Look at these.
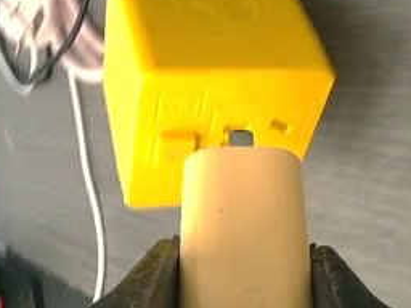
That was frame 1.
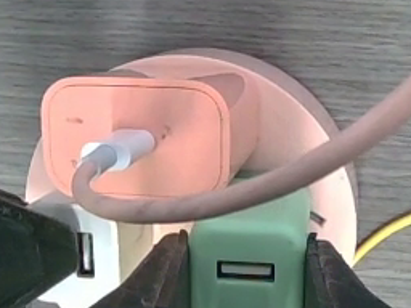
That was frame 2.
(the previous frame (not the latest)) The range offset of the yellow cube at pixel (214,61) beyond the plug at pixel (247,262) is 5 cm.
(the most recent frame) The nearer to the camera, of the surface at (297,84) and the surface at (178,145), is the surface at (178,145).
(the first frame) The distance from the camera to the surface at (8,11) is 37 cm.
